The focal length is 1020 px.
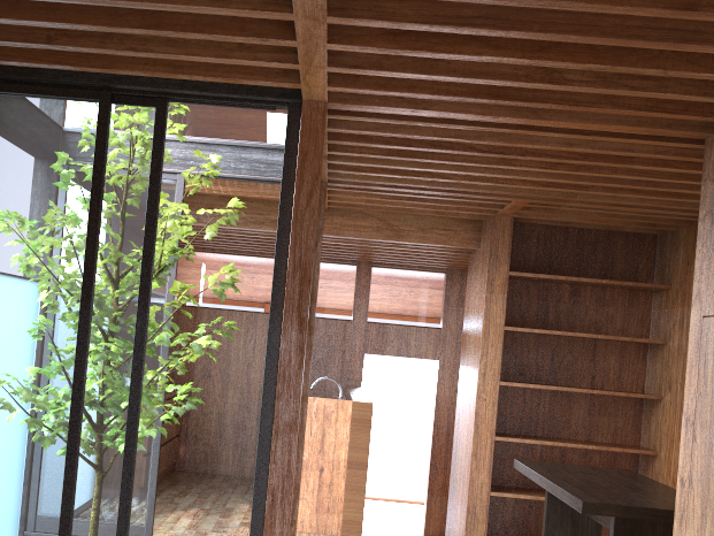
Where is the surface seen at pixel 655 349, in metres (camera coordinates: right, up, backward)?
(2.10, -0.57, -7.31)

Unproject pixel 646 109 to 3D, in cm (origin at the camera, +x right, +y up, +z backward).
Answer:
(109, 59, -395)

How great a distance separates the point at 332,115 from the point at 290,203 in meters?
0.47

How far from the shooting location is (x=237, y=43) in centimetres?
364

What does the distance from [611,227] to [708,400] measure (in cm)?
350

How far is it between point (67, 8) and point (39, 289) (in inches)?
49.7

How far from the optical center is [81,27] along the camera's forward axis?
133 inches

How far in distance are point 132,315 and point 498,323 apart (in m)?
3.45

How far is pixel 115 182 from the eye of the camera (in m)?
4.21

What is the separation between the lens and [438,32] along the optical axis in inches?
133

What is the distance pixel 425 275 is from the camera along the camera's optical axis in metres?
9.65

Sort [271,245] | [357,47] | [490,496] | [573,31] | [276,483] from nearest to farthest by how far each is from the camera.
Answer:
[573,31], [357,47], [276,483], [490,496], [271,245]

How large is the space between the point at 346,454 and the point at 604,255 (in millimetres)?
2360

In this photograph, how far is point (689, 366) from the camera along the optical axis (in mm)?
4233

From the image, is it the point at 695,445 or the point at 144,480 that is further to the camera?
the point at 144,480

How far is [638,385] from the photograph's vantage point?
7.44 m

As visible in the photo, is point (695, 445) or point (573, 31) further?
point (695, 445)

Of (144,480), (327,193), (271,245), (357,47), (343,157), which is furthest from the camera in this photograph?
(271,245)

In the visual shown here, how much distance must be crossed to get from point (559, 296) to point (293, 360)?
3.79 metres

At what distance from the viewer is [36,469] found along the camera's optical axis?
4067mm

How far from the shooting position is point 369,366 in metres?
11.7

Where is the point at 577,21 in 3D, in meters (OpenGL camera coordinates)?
(0.65, 0.73, -3.11)

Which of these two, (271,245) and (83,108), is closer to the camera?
(83,108)
